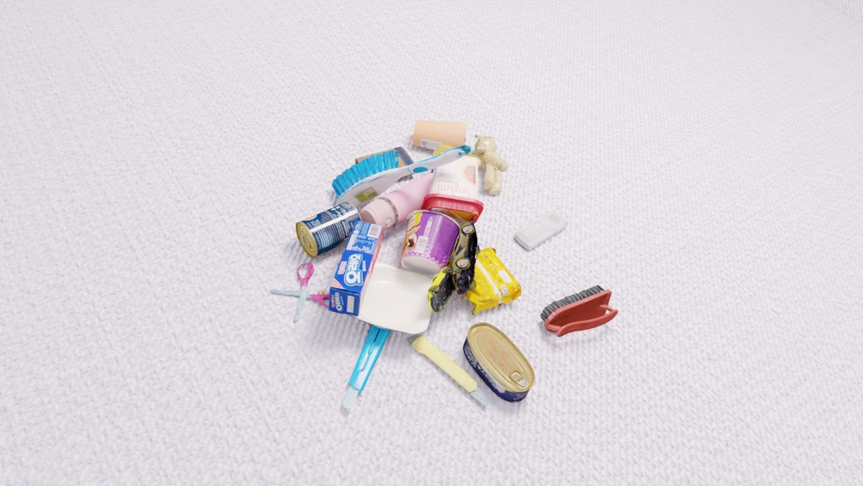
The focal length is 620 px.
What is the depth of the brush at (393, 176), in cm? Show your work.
Edge pixels: (338, 204), (453, 148)
Real size across the line of sight ≈ 25.2 cm
Apparent size = √((453 − 338)² + (204 − 148)²) = 128 px
Depth = focal length × real size ÷ apparent size = 620 × 25.2 ÷ 128 = 122.1 cm
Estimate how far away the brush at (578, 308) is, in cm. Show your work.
Edge pixels: (542, 319), (611, 293)
Real size across the line of sight ≈ 13.8 cm
Apparent size = √((611 − 542)² + (319 − 293)²) = 74 px
Depth = focal length × real size ÷ apparent size = 620 × 13.8 ÷ 74 = 115.6 cm
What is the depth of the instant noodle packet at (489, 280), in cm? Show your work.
Edge pixels: (480, 249), (506, 303)
Real size across the line of sight ≈ 11.4 cm
Apparent size = √((506 − 480)² + (303 − 249)²) = 60 px
Depth = focal length × real size ÷ apparent size = 620 × 11.4 ÷ 60 = 117.8 cm
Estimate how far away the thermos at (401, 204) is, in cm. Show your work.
Edge pixels: (360, 213), (433, 176)
Real size across the line of sight ≈ 16.7 cm
Apparent size = √((433 − 360)² + (213 − 176)²) = 82 px
Depth = focal length × real size ÷ apparent size = 620 × 16.7 ÷ 82 = 126.3 cm
